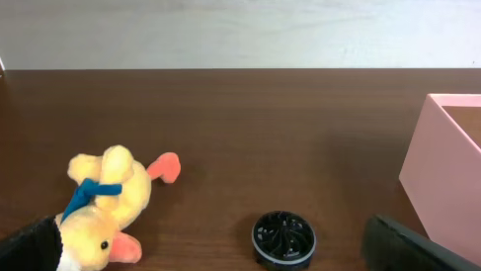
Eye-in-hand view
Q1. If the picture were reflected across its vertical centre line, is the black round disc then to the right or left of the yellow plush duck?
A1. left

Q2. Which way, right or left, should you tell someone standing behind the camera and facing the same way to turn so the yellow plush duck is straight ahead?
A2. left

